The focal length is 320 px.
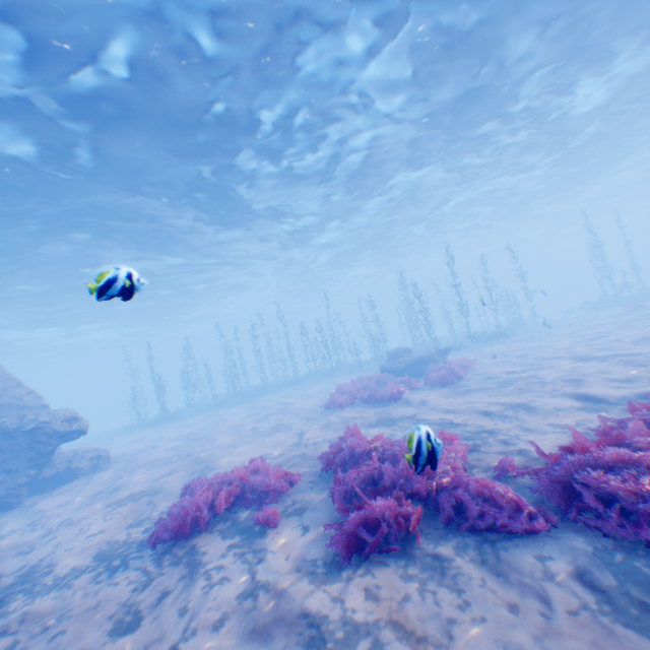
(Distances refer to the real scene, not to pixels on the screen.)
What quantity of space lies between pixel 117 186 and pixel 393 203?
19.3m

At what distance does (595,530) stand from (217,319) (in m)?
59.9

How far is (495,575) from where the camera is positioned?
3266 millimetres

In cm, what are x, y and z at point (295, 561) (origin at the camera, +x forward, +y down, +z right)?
(432, 314, -40)

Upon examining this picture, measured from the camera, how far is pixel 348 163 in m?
18.9

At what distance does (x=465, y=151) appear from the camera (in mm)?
21109

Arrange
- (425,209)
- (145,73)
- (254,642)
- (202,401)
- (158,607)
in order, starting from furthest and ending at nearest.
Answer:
1. (202,401)
2. (425,209)
3. (145,73)
4. (158,607)
5. (254,642)

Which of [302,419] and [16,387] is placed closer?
[302,419]

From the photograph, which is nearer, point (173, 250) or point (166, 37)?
point (166, 37)

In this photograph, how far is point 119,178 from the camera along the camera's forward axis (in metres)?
15.1

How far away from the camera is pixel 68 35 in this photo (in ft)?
29.3

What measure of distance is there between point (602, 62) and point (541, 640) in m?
23.4

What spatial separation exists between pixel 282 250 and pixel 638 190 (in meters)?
49.3

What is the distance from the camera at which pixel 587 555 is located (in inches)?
127

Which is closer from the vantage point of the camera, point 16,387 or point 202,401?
point 16,387

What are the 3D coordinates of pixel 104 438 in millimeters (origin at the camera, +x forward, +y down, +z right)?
(27828, 9696, -18914)

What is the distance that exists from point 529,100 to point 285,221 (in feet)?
53.4

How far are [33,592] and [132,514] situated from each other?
238cm

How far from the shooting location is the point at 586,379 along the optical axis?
9008mm

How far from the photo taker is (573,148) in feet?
81.9

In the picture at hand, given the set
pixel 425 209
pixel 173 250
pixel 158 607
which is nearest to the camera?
pixel 158 607

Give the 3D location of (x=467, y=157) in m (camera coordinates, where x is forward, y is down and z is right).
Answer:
(22.02, -11.32, 9.67)

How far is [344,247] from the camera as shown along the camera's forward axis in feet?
115
